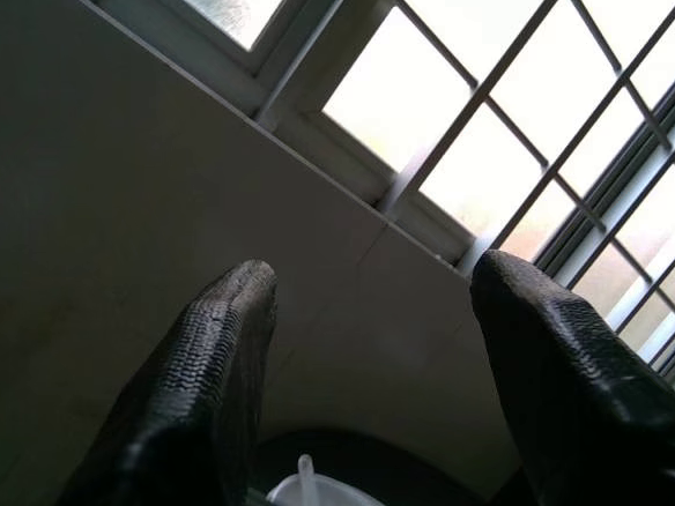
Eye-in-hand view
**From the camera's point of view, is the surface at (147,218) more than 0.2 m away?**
Yes

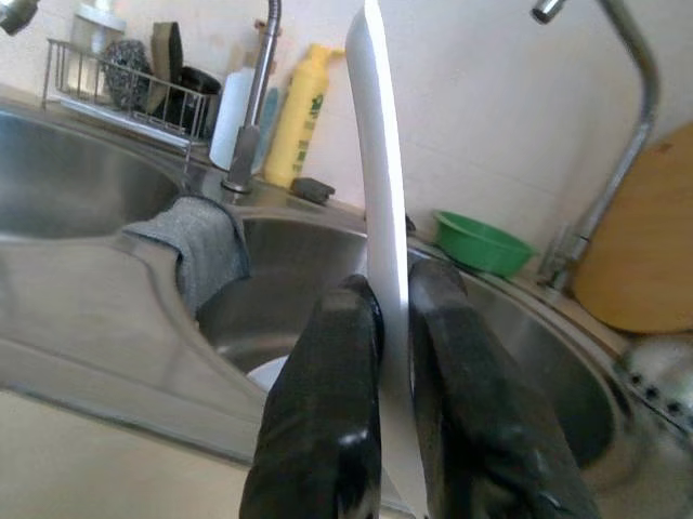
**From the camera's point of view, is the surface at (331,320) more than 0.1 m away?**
No

